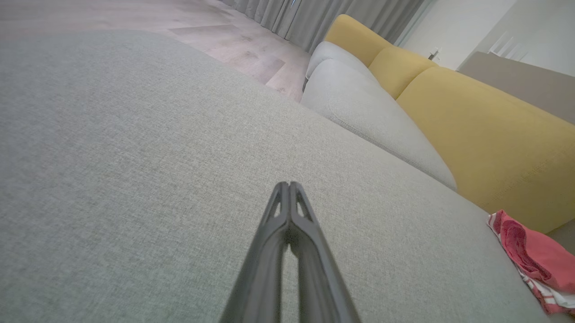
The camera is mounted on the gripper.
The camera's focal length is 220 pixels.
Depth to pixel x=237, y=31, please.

223.3 centimeters.

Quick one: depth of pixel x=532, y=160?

60.8 centimeters.

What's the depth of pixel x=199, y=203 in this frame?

16.9 centimeters.

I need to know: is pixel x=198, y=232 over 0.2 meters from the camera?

No.

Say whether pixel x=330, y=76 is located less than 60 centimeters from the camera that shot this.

No.

